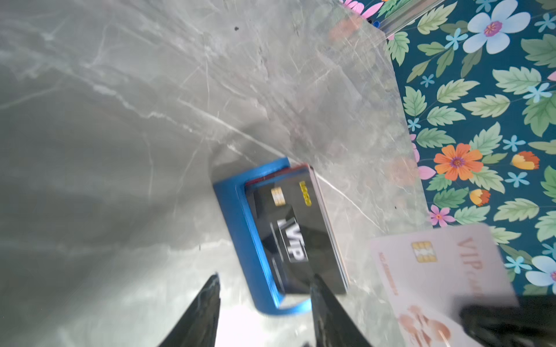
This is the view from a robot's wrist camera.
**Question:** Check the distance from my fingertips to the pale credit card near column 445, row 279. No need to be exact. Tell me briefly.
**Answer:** Something like 4 in.

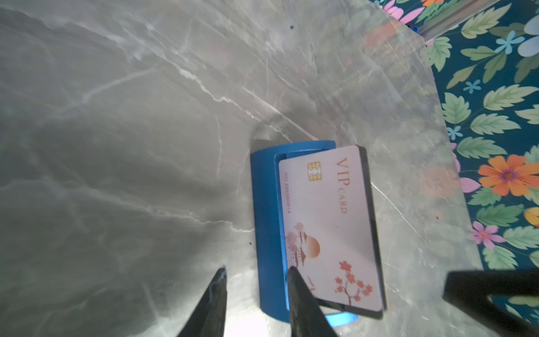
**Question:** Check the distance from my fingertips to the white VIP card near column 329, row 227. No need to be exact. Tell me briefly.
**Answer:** Something like 2 in.

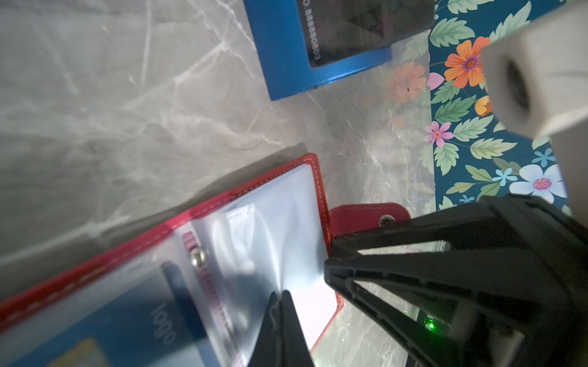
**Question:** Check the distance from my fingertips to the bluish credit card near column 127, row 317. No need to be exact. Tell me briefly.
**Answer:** Something like 2 in.

